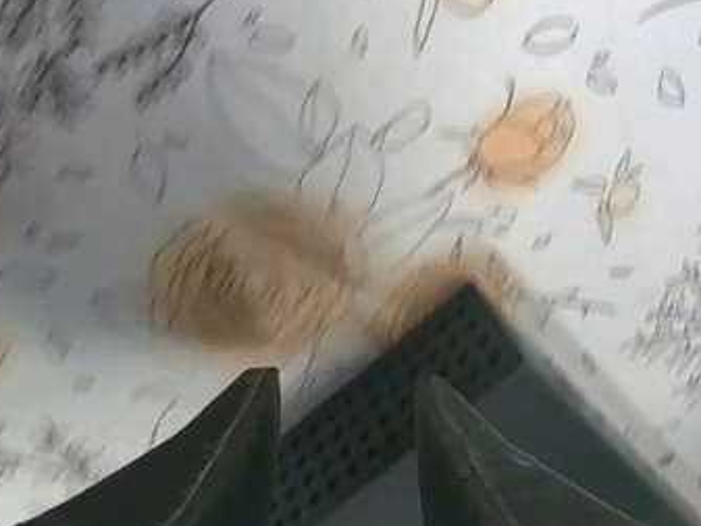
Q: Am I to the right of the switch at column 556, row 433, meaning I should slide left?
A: No
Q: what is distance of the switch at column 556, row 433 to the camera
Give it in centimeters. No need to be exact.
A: Approximately 17 centimeters
